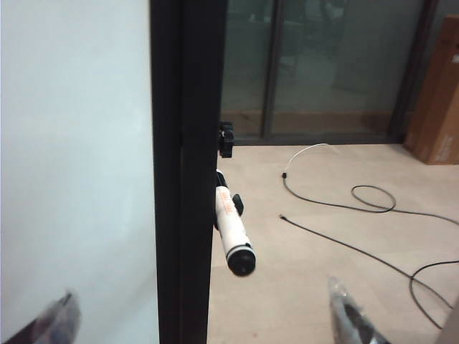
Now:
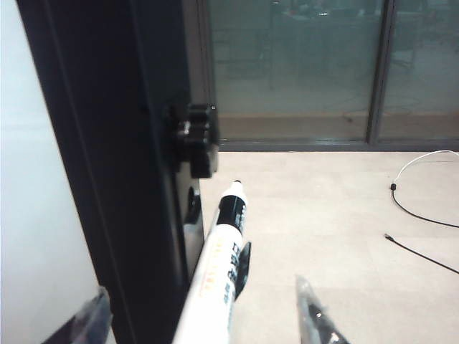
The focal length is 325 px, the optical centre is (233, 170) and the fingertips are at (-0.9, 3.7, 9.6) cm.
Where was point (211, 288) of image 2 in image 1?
[231, 211]
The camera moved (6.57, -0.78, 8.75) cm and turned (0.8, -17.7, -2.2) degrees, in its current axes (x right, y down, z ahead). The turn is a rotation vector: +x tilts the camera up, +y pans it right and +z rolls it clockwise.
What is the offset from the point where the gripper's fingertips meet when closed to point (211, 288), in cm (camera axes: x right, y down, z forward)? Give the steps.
Same point in image 1: (231, 211)
Lens distortion: small
Corrected for the turn = (231, 211) rotated by (-0.8, 17.7, 2.2) degrees = (333, 220)
Disparity in x = 333 - 211 = 122 px
Pixels from centre = 333 - 233 = 100 px
Depth = (focal length * move right - pixels from centre * move ahead) / disparity = (325 * 6.57 - 100 * 8.75) / 122 = (2135.25 - 875) / 122 = 1260.25 / 122 = 10.3 cm
Right of the camera = (x - centre x) * depth / focal length = (211 - 233) * 10.3 / 325 = -0.7 cm
Down from the camera = (y - centre y) * depth / focal length = (288 - 170) * 10.3 / 325 = 3.7 cm
From the fingertips = (right, down, depth) - fingertips = (-0.7, 3.7, 10.3) - (-0.9, 3.7, 9.6) = (0.2, 0.0, 0.7) cm
Would the fingertips close on that exact spot? maybe
